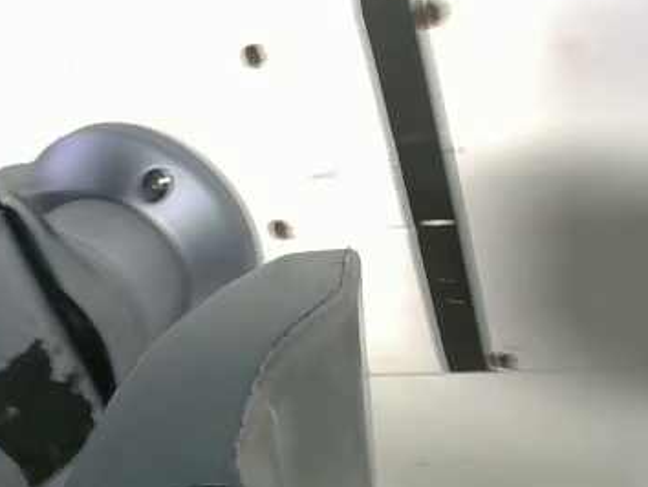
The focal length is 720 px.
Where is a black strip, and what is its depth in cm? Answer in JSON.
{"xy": [412, 103], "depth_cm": 24.2}
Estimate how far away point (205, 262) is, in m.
0.281
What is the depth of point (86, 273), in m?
0.234
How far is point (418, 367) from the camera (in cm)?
30.3
